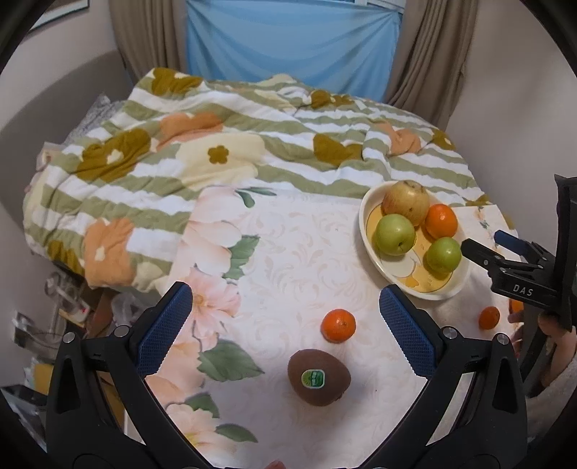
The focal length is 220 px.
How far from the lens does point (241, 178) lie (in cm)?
62.0

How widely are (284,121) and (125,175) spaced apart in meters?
0.604

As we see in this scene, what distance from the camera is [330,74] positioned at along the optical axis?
1.184 m

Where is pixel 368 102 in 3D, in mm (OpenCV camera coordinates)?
(444, -651, 1045)

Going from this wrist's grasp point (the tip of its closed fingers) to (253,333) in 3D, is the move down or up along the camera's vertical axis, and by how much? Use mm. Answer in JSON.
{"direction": "down", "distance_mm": 86}

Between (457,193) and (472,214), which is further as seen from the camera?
(457,193)

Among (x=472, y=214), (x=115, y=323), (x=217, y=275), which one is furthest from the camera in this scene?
(x=115, y=323)

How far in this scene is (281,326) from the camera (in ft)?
0.729

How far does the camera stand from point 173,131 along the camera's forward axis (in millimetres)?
682

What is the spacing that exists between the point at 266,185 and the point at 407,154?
1.980 ft

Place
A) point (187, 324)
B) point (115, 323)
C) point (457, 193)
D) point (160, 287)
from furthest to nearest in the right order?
point (457, 193) > point (115, 323) > point (160, 287) > point (187, 324)

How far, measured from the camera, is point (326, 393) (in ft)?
0.493

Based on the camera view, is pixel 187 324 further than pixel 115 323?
No

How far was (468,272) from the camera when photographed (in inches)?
9.16

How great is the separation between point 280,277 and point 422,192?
225 millimetres

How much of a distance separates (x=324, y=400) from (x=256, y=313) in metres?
0.120

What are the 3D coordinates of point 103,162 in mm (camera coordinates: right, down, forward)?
(-666, -208, 578)

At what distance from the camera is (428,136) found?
861 mm

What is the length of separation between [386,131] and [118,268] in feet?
3.358

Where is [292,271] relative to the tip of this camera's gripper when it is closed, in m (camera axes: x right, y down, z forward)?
(0.007, 0.026, 0.133)

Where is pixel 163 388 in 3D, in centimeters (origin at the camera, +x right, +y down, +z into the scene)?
(-13.4, 18.2, 16.0)

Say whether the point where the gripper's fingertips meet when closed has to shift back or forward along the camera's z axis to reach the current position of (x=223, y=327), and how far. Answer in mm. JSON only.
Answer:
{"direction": "forward", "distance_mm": 85}

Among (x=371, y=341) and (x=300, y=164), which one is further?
(x=300, y=164)

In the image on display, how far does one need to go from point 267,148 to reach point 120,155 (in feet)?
1.826

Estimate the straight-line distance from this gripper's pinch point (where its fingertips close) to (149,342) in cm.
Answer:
8.6

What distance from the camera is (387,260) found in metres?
0.273

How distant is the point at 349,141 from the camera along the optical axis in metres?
0.764
